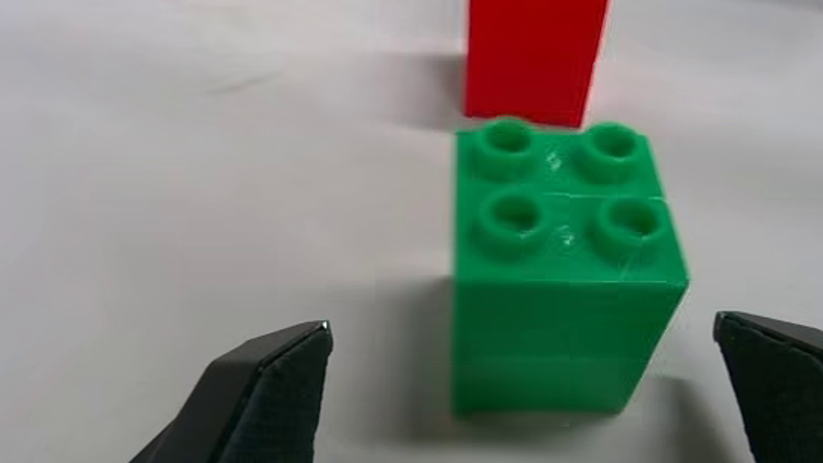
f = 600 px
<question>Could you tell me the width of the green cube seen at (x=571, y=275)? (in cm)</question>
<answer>about 3 centimetres</answer>
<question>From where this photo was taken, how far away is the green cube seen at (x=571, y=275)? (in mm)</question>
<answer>about 84 millimetres</answer>
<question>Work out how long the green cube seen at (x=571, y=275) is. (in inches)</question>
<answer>about 2 inches</answer>
